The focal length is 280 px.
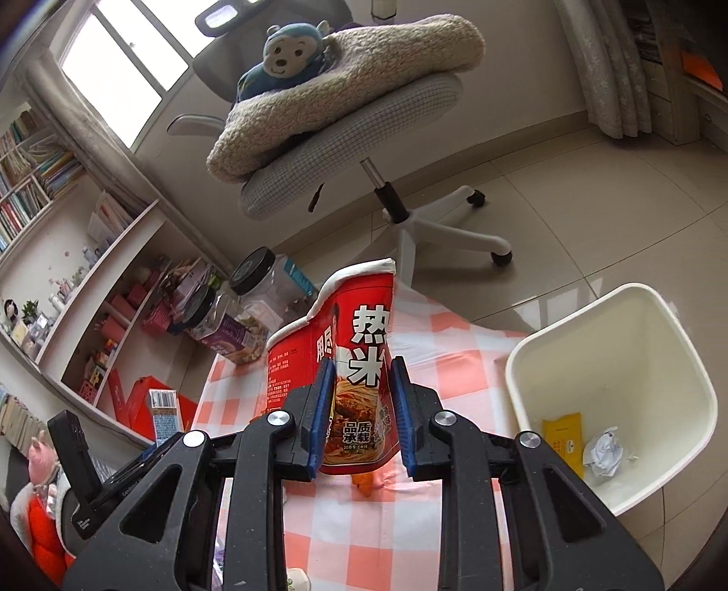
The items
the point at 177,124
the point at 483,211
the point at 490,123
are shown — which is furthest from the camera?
the point at 490,123

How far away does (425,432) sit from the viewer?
7.3 centimetres

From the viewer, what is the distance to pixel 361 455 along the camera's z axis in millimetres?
98

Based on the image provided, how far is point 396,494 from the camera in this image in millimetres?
241

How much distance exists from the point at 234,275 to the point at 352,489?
384mm

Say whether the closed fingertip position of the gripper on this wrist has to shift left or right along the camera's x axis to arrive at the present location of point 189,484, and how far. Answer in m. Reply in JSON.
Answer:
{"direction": "left", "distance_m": 0.042}

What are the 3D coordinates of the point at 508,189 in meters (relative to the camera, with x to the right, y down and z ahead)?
(0.515, -0.382, 0.851)

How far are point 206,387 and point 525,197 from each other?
3.608 feet

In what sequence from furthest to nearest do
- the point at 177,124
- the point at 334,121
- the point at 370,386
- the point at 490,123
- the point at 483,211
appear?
1. the point at 490,123
2. the point at 483,211
3. the point at 177,124
4. the point at 334,121
5. the point at 370,386

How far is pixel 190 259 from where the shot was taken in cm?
128.2

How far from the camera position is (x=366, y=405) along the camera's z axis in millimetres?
97

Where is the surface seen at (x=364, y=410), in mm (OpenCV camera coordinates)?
(0, 41, 97)

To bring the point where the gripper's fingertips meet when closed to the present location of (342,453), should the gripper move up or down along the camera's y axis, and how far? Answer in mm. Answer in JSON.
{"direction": "down", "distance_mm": 25}

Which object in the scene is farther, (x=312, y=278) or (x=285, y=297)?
(x=312, y=278)

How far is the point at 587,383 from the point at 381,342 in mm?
388

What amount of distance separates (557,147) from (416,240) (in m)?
0.82

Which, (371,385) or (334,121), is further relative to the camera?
(334,121)

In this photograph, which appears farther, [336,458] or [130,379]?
[130,379]

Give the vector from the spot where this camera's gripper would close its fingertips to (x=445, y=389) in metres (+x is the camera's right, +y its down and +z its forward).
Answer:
(0.091, 0.068, 0.167)

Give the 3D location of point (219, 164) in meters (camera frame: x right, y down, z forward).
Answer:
(-0.260, -0.239, 0.415)

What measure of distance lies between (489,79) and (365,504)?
4.349 ft

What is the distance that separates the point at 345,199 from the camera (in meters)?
1.25

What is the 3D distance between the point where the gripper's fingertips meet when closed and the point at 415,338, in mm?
246

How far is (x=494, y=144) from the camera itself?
985 millimetres

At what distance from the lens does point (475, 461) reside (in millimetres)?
57

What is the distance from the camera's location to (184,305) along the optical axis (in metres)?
1.15

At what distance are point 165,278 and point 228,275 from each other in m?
0.36
